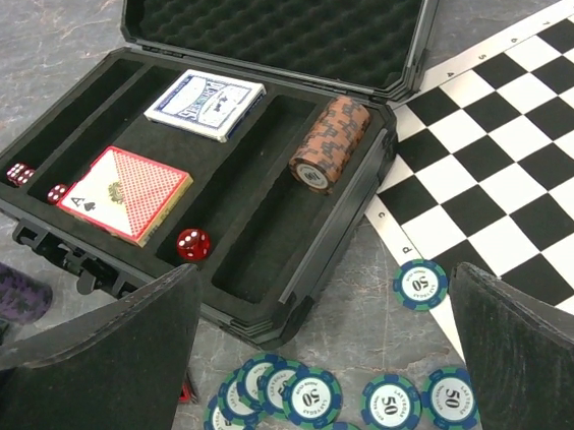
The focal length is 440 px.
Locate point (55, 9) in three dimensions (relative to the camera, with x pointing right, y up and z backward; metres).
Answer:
(-0.342, 0.306, -0.693)

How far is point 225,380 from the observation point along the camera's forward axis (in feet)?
1.045

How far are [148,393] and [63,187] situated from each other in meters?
0.334

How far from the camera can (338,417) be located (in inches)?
11.46

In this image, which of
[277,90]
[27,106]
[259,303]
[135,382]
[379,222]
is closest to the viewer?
[135,382]

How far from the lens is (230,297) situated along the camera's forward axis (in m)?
0.288

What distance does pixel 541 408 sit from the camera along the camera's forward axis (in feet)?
0.265

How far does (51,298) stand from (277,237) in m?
0.227

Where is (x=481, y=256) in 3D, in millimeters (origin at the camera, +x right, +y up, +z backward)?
(145, -31, -314)

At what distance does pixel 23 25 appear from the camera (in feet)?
2.271

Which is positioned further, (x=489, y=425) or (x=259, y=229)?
(x=259, y=229)

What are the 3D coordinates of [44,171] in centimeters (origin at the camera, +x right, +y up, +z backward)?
(-21.1, 3.8, -40.7)

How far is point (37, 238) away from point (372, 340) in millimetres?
273

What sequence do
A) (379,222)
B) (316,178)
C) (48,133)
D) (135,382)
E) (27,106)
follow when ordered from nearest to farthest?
(135,382) < (316,178) < (379,222) < (48,133) < (27,106)

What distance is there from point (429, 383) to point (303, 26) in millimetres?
318

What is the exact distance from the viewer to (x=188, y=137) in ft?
1.252

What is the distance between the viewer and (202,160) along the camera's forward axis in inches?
14.26

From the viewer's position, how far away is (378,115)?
1.136ft

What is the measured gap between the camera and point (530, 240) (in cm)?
30.9

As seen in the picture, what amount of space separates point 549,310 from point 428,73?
37.1 cm

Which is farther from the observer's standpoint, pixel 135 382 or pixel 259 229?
pixel 259 229

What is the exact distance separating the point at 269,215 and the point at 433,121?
17.7 centimetres
